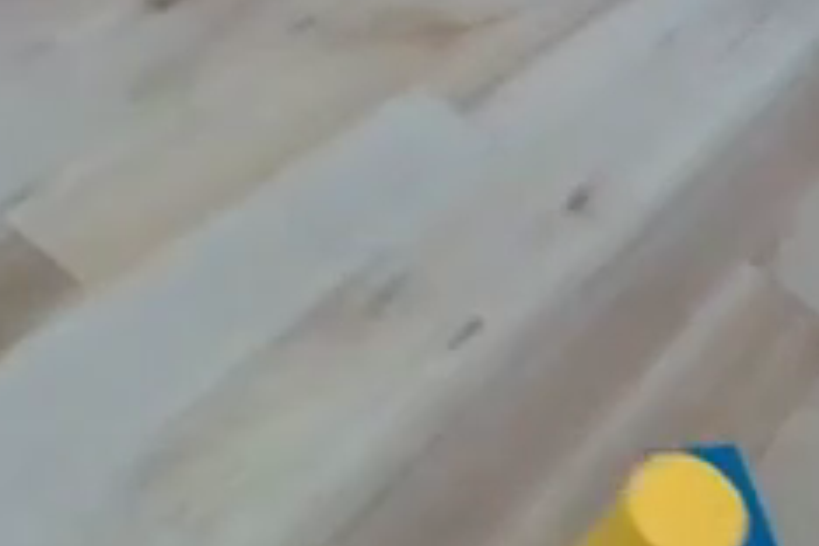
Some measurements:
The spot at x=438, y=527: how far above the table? 0.00 m
